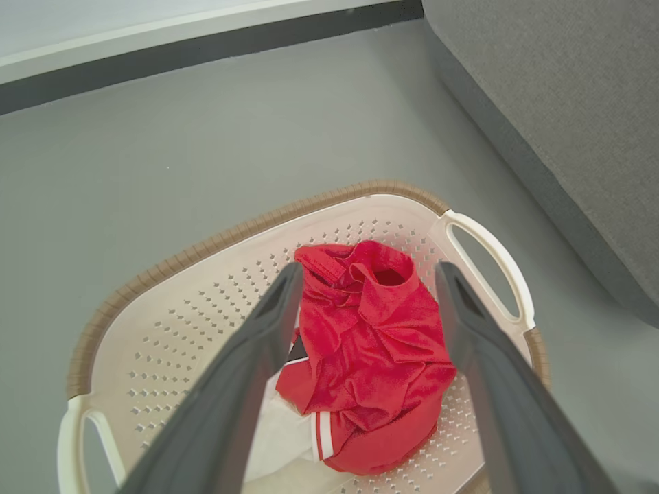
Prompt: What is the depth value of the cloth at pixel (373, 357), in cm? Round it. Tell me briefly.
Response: Approximately 31 centimeters.

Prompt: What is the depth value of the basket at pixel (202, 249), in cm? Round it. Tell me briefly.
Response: Approximately 26 centimeters.

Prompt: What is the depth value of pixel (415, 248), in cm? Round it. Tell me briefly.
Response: Approximately 33 centimeters.

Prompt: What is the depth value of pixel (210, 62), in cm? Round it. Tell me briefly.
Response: Approximately 52 centimeters.

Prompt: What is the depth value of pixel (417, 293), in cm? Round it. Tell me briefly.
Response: Approximately 31 centimeters.

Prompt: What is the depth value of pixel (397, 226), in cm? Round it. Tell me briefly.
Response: Approximately 32 centimeters.

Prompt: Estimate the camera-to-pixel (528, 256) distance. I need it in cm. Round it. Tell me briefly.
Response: 44 centimeters, roughly.

